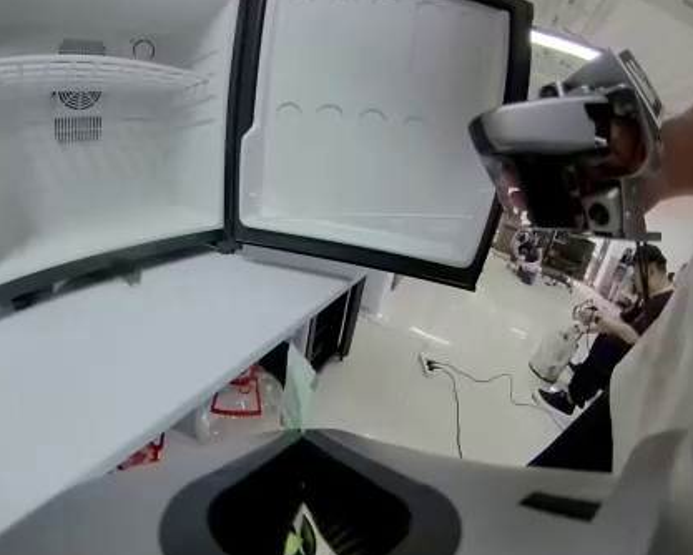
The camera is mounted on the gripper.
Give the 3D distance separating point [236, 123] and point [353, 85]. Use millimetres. 177 mm
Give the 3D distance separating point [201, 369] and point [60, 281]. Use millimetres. 247 mm
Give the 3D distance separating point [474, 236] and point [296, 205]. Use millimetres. 251 mm
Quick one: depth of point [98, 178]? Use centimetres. 33.7 cm
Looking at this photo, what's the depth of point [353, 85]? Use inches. 12.3 in
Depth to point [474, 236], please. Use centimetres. 33.8 cm
